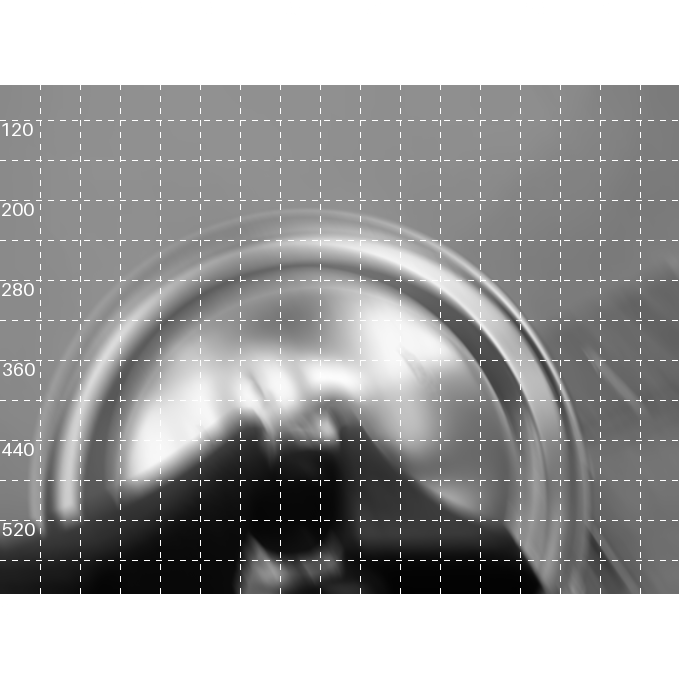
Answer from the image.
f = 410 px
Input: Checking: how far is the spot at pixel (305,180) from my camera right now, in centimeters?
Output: 26.1 cm
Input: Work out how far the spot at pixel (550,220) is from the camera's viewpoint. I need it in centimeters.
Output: 38.6 cm
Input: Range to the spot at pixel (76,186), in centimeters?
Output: 21.0 cm
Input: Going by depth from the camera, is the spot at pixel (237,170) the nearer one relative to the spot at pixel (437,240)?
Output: yes
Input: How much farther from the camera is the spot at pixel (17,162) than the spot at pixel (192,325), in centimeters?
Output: 4.5 cm
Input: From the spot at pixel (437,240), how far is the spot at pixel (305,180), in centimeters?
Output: 13.8 cm
